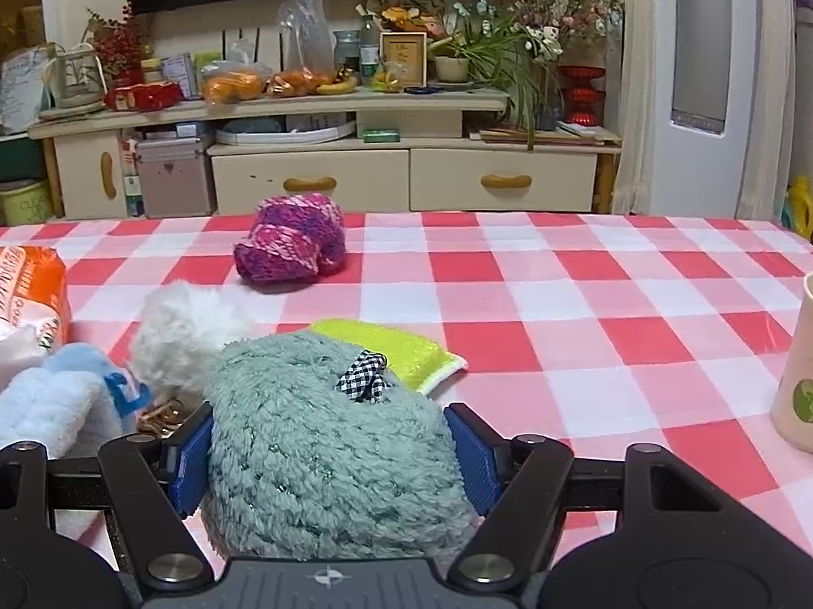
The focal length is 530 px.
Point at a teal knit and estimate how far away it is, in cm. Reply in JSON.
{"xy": [313, 475], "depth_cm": 10.2}
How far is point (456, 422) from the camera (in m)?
0.12
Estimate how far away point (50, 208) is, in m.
1.58
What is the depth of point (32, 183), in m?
1.51
